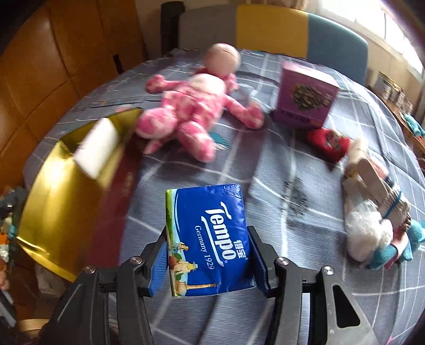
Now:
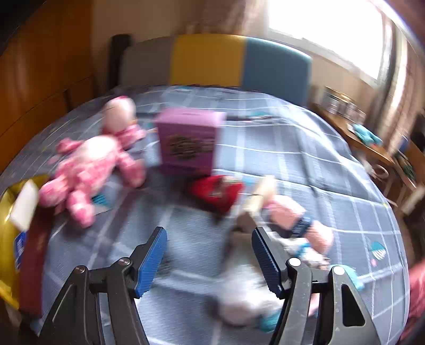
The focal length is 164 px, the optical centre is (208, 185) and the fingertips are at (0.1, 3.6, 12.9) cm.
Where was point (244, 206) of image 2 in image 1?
[355, 157]
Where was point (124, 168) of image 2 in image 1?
[237, 109]
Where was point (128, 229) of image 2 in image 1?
[264, 166]
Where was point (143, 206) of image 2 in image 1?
[270, 145]
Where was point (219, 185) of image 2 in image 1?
[332, 137]
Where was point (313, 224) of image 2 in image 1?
[394, 184]
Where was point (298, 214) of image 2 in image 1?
[385, 174]
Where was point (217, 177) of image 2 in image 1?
[328, 130]
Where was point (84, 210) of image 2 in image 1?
[208, 140]
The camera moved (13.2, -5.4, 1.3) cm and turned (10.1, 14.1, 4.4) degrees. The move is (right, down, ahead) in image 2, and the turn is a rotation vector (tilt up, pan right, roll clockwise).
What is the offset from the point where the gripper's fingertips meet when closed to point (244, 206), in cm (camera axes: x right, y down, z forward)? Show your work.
Same point in image 1: (355, 157)
Lens distortion: too large to triangulate
Depth ≈ 22.6 cm
Right of the camera ≈ 5.1 cm
Down from the camera ≈ 3.0 cm
Offset = (right, down, depth) - fingertips = (5.1, 3.0, 22.6) - (0.1, 3.6, 12.9) = (5.0, -0.6, 9.7) cm
Between the fingers? no
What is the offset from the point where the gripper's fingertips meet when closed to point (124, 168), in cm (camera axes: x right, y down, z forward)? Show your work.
Same point in image 1: (237, 109)
Lens distortion: too large to triangulate
Depth ≈ 28.4 cm
Right of the camera ≈ -16.2 cm
Down from the camera ≈ -3.2 cm
Offset = (right, down, depth) - fingertips = (-16.2, -3.2, 28.4) - (0.1, 3.6, 12.9) = (-16.3, -6.8, 15.5) cm
Between the fingers? no
